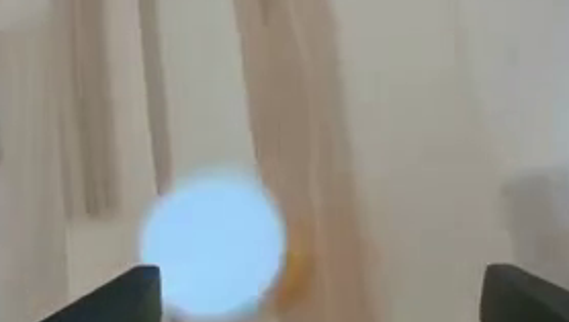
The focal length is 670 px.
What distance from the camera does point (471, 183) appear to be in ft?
0.817

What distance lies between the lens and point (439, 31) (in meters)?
0.265

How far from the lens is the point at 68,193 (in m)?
0.284

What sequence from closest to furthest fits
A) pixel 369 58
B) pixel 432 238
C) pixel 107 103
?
pixel 432 238 → pixel 369 58 → pixel 107 103

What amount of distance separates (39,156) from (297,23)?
127 millimetres

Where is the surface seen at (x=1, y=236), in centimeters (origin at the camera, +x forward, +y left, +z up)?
(28.6, 12.5, -3.3)

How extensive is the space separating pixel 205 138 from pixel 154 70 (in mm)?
40

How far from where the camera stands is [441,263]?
24.5 centimetres

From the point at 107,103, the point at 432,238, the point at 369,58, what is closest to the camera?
the point at 432,238

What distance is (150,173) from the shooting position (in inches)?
10.95

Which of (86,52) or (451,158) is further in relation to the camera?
(86,52)

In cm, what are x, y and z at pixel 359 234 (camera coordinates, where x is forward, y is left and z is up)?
(25.4, -2.8, -2.8)

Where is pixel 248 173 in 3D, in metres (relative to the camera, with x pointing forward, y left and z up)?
(0.269, 0.015, -0.005)

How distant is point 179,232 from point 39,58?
14.8cm

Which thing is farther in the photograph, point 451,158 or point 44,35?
point 44,35

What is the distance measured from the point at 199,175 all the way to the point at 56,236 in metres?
0.069

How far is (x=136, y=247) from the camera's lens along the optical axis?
0.272 m

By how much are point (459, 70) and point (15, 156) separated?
0.194m

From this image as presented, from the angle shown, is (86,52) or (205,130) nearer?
(205,130)

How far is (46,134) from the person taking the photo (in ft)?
0.961

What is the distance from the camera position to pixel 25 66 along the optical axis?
0.303m

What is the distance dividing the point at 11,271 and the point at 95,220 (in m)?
0.044

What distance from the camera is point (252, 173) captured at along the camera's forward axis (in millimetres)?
268
